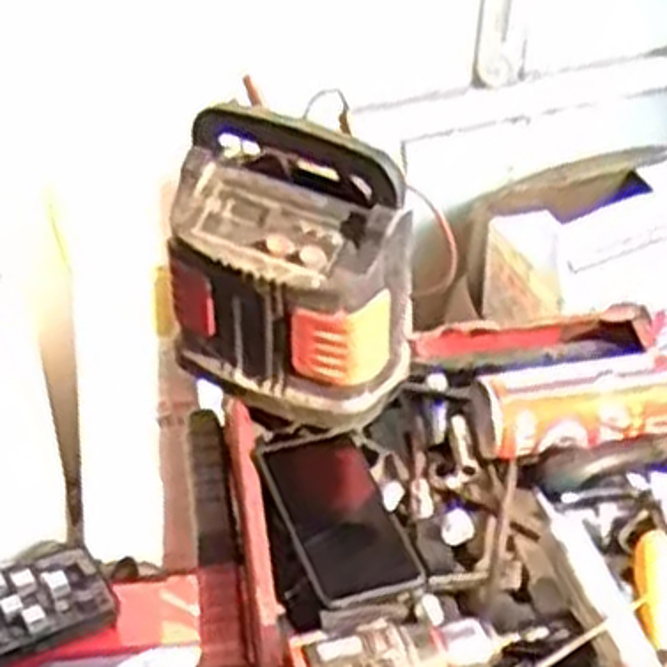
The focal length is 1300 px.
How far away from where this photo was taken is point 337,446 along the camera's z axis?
3.440 feet

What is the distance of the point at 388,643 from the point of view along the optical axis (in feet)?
2.65

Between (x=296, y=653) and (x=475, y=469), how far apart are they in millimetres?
264

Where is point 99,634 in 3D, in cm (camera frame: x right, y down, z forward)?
(-30.7, 39.5, 167.8)

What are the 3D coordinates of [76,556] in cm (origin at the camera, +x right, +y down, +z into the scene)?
(-34.3, 29.8, 171.6)

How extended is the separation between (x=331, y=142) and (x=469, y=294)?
1.08 meters

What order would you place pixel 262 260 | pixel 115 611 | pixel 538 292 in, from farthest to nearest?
1. pixel 538 292
2. pixel 115 611
3. pixel 262 260

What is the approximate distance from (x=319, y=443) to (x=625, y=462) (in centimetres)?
24.0

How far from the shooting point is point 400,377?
105.1 cm

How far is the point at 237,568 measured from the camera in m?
0.95

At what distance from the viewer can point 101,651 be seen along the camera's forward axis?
1.69m

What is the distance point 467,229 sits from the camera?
204.6 cm

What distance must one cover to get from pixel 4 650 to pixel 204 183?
85.4 cm

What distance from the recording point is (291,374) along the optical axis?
101.0 cm

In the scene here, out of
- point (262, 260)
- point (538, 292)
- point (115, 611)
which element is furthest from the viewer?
point (538, 292)

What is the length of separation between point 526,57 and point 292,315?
1.20m

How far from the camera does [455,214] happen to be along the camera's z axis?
208.3cm

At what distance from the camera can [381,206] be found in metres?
0.97

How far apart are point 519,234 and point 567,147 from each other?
38.3cm

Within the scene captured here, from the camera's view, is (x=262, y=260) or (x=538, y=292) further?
(x=538, y=292)

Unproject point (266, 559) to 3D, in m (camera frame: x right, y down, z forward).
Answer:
(-0.048, 0.162, 0.919)

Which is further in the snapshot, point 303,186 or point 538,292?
point 538,292
